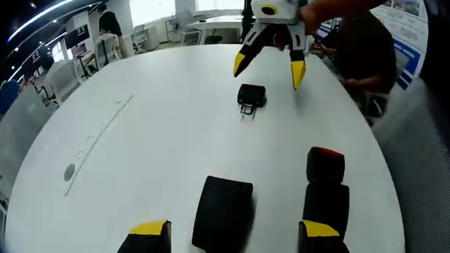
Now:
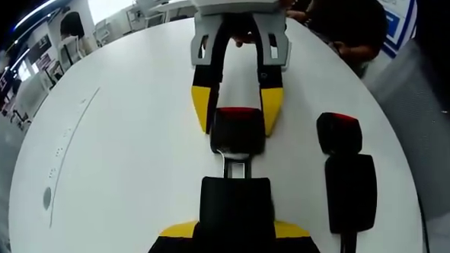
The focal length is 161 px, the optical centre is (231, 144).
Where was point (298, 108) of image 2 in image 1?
[297, 142]
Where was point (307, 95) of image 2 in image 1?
[308, 131]
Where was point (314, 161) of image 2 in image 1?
[299, 186]
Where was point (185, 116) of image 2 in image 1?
[204, 135]
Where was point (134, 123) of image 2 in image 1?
[162, 132]
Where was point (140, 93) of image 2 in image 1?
[170, 108]
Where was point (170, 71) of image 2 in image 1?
[198, 94]
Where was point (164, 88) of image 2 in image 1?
[191, 108]
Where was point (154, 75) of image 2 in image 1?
[184, 95]
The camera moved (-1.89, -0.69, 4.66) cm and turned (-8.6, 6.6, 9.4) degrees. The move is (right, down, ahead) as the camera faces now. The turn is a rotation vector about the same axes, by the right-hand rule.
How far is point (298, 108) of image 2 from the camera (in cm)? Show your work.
In image 1: (297, 142)
Lens distortion: too large to triangulate
Depth ≈ 19.2 cm
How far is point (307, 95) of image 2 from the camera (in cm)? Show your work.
In image 1: (308, 131)
Lens distortion: too large to triangulate
Depth ≈ 20.6 cm
